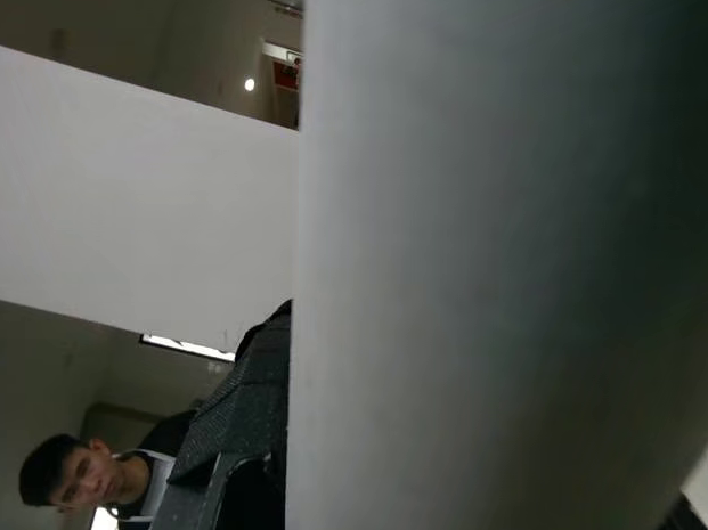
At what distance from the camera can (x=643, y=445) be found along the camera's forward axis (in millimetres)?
53

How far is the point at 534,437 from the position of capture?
4.9 cm

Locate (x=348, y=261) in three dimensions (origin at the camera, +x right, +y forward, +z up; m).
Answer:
(-0.001, 0.048, 0.000)

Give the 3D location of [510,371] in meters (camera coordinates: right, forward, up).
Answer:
(0.015, 0.046, -0.011)

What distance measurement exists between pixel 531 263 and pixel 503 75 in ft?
0.055

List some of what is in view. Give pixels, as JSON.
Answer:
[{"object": "person", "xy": [79, 477]}]

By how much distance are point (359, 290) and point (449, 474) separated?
2.3cm

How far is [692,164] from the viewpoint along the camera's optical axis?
41mm

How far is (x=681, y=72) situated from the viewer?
0.039m

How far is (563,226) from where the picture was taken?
0.041 meters

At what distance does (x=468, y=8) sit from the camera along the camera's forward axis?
1.52 inches

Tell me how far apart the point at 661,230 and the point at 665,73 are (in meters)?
0.014

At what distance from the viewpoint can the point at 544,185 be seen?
4.0 cm

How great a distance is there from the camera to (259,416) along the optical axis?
0.066 m
